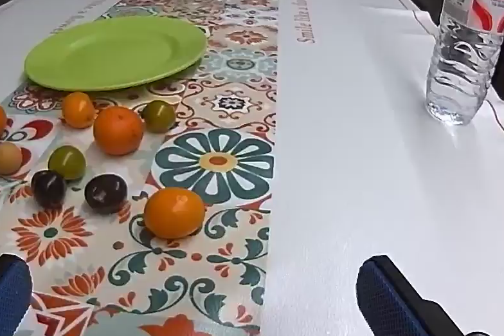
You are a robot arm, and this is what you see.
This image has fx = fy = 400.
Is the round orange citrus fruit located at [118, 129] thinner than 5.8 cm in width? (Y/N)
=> Y
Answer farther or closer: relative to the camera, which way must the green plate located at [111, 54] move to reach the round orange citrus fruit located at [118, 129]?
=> closer
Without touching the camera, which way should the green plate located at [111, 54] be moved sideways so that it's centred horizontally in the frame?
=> right
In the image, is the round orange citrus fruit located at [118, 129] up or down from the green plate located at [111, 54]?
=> down
